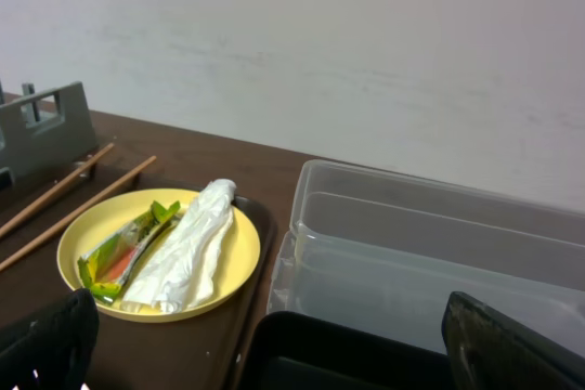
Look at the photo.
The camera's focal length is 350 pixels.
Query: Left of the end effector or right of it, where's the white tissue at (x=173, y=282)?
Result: Easy: left.
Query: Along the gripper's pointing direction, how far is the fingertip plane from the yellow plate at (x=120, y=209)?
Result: Approx. 27.2 cm.
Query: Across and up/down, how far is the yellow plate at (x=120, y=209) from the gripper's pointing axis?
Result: Go 16.1 cm to the left and 10.6 cm down.
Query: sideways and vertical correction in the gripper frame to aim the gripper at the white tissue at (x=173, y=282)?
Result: The sideways and vertical offset from the gripper's axis to the white tissue at (x=173, y=282) is 7.6 cm to the left and 11.3 cm down.
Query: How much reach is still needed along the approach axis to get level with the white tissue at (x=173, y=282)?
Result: Still 15.7 cm.
